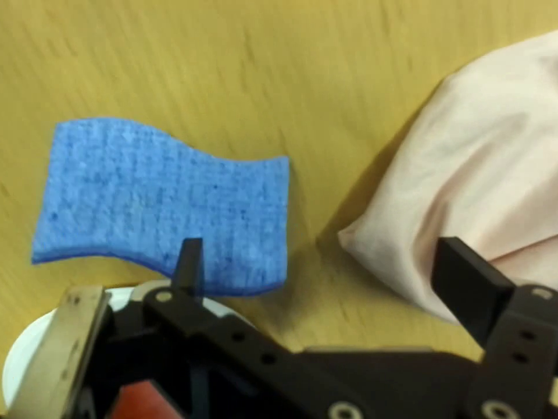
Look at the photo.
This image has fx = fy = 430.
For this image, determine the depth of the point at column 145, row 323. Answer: 4.3 inches
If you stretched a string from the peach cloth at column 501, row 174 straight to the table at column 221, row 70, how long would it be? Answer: 5.5 inches
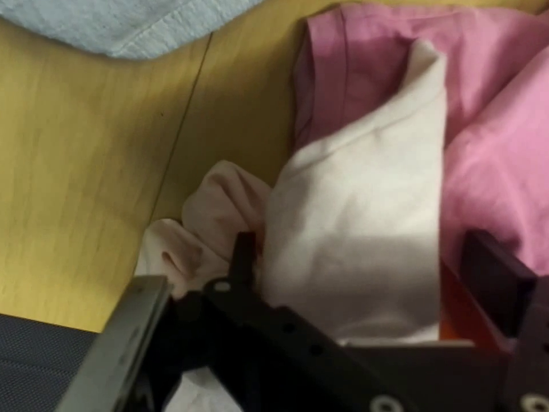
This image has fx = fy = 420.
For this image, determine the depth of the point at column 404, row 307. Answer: 5.4 inches
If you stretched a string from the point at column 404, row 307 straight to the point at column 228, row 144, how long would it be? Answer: 4.7 inches
